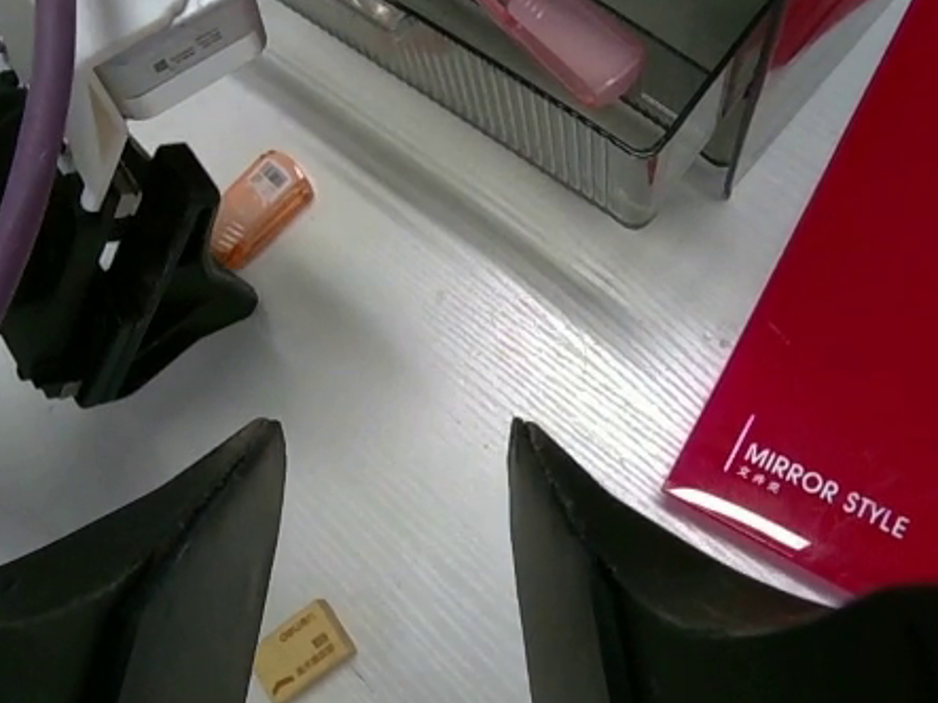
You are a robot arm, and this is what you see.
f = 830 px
Reading this image like a line of Arabic text, which would you reach first, the red notebook at pixel (903,430) or the orange marker at pixel (272,189)?
1) the orange marker
2) the red notebook
-> 2) the red notebook
Shifting the orange marker at pixel (272,189) which way, left or right in the camera view, would widen the horizontal gap between it and the red notebook at pixel (903,430)?
1) right
2) left
-> 2) left
Using top-left origin pixel coordinates, which of the orange marker at pixel (272,189) or the pink marker at pixel (572,39) has the minimum vertical coordinate?
1) the pink marker
2) the orange marker
-> 1) the pink marker
